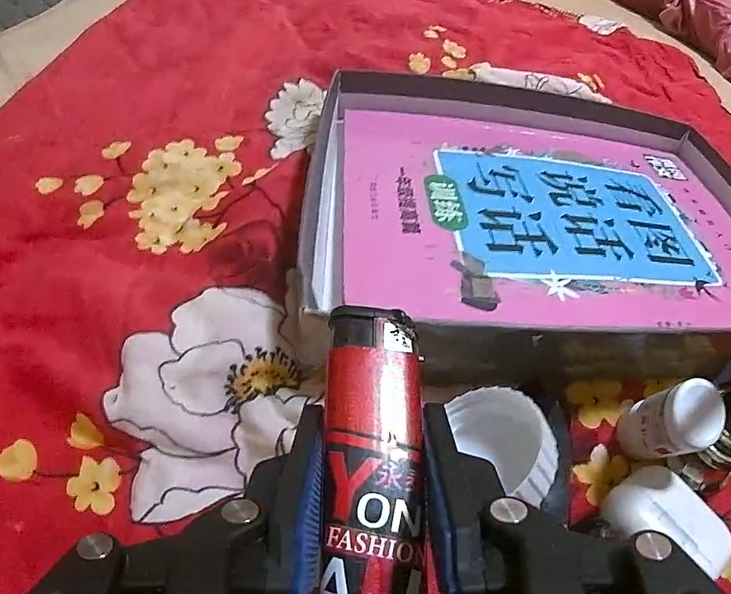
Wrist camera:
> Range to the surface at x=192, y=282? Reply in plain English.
The scene depth at the surface at x=192, y=282 is 8.2 in.
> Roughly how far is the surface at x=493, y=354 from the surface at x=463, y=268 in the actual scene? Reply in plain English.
The actual distance between the surface at x=493, y=354 and the surface at x=463, y=268 is close to 2.4 in.
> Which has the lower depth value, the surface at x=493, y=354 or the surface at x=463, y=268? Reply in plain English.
Depth-wise, of the surface at x=493, y=354 and the surface at x=463, y=268, the nearer is the surface at x=493, y=354.
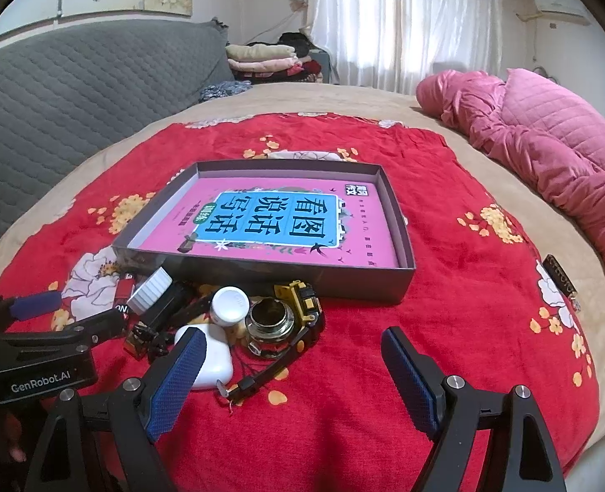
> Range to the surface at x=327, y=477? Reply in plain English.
The scene depth at the surface at x=327, y=477 is 4.2 in.
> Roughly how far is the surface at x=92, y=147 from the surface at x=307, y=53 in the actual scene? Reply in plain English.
The actual distance between the surface at x=92, y=147 and the surface at x=307, y=53 is close to 86.2 in.
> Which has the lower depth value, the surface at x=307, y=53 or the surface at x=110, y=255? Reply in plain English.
Depth-wise, of the surface at x=307, y=53 and the surface at x=110, y=255, the nearer is the surface at x=110, y=255.
